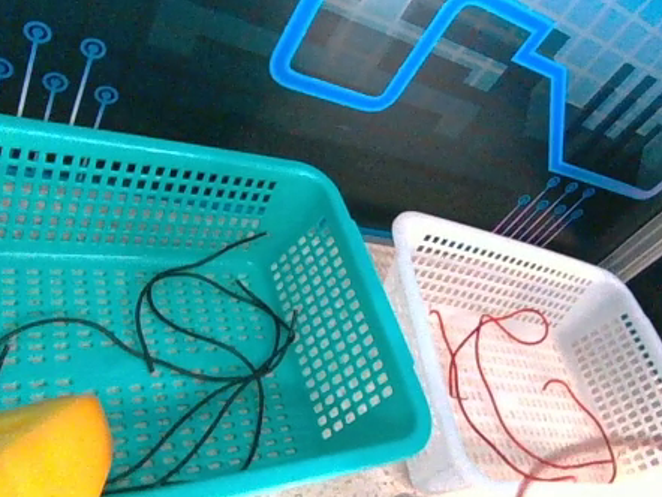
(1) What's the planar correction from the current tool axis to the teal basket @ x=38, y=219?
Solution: The gripper should go 261 mm to the left and 120 mm down.
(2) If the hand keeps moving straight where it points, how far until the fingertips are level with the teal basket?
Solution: 303 mm forward.
